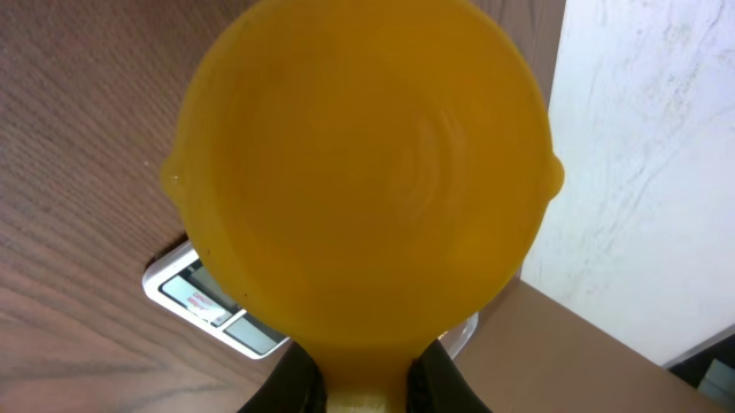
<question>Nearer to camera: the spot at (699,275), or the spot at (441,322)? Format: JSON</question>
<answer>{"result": "spot at (441,322)"}</answer>
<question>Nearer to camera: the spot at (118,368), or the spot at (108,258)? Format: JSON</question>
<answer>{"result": "spot at (108,258)"}</answer>
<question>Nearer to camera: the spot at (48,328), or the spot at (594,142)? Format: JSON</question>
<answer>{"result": "spot at (48,328)"}</answer>
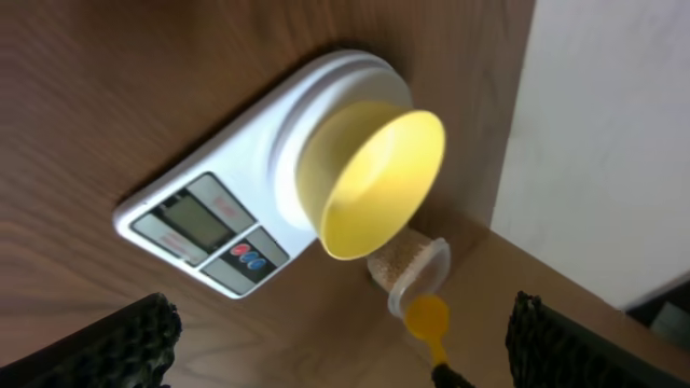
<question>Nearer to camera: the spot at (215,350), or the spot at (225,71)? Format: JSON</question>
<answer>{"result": "spot at (225,71)"}</answer>
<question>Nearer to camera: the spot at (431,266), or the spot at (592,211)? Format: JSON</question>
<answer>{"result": "spot at (431,266)"}</answer>
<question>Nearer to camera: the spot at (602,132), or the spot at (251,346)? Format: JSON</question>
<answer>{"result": "spot at (251,346)"}</answer>
